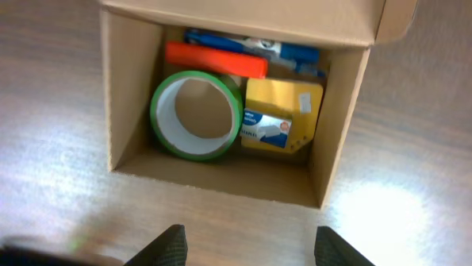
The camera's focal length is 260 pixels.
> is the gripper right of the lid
no
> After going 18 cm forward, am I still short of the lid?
no
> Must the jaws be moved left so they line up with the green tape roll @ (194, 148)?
yes
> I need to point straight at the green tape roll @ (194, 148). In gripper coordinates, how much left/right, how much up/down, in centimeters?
6.3 cm left, 5.1 cm down
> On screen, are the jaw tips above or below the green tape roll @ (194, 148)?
below
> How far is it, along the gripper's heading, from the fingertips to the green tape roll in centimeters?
approximately 17.9 cm
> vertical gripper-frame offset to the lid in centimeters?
7.3 cm up
